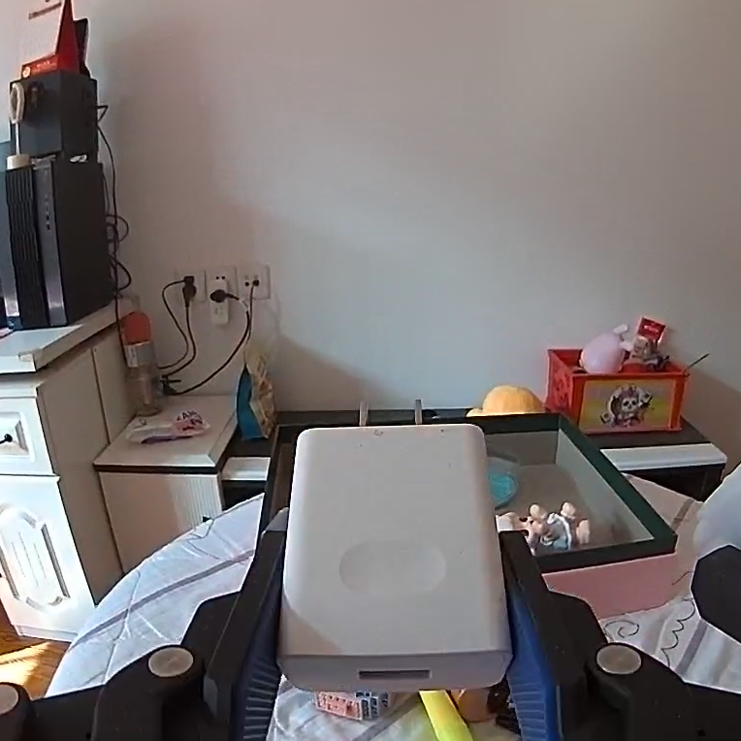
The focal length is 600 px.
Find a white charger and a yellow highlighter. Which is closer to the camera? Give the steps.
White charger: pixel (392, 570), depth ≈ 10.2 cm
Yellow highlighter: pixel (451, 732), depth ≈ 27.0 cm
Comparison: 10.2 < 27.0
Answer: white charger
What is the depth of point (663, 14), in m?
1.284
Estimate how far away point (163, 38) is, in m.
1.280
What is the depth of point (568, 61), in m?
1.335
